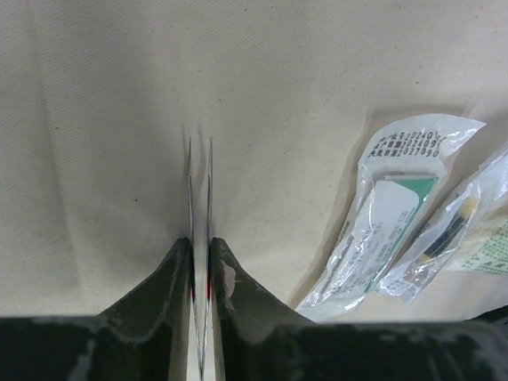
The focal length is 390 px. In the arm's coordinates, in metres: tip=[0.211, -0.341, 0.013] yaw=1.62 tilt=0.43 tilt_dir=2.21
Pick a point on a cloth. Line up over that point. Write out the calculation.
Cloth: pixel (19, 98)
Where the gripper would land: (199, 247)
Error right in the picture ≈ -0.047 m
Error up in the picture ≈ 0.068 m
Picture right, in the arm's axes = (cos(yaw), sin(yaw)) = (cos(1.62), sin(1.62)) = (-0.049, 0.999)
Picture up, in the arm's axes = (-sin(yaw), cos(yaw)) = (-0.999, -0.049)
Move = error right × picture right + error up × picture up = -0.047 × (-0.049, 0.999) + 0.068 × (-0.999, -0.049) = (-0.066, -0.050) m
New position = tip + move = (0.211, -0.341) + (-0.066, -0.050) = (0.145, -0.391) m
Distance to move = √((-0.066)² + (-0.050)²) = 0.083 m
Lined up already (within 0.02 m)? 0.083 ≥ 0.02, so no
